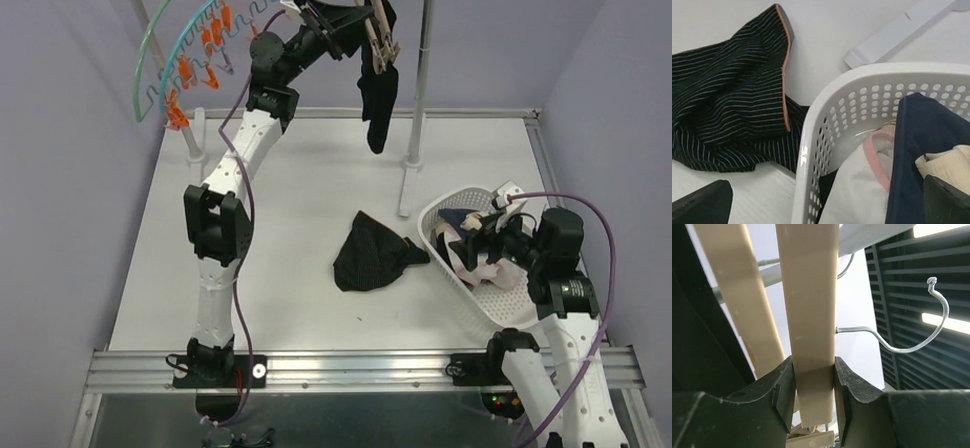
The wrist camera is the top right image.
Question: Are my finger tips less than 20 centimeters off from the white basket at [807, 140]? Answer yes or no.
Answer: Yes.

